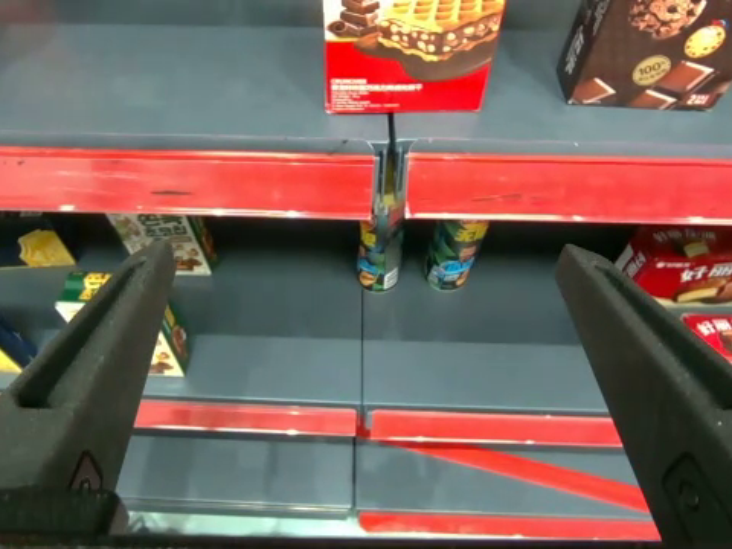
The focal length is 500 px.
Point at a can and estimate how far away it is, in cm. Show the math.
Position in the image: (459, 235)
Endpoints: (431, 246), (475, 259)
Size in pixels = sqrt((475 - 431)^2 + (259 - 246)^2) = 46 px
Actual size ≈ 6.3 cm
Distance from the camera = focal length * actual size / size in pixels = 500 * 6.3 / 46 = 68.5 cm
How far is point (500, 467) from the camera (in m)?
1.003
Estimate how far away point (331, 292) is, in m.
0.752
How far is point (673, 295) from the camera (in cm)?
68.5
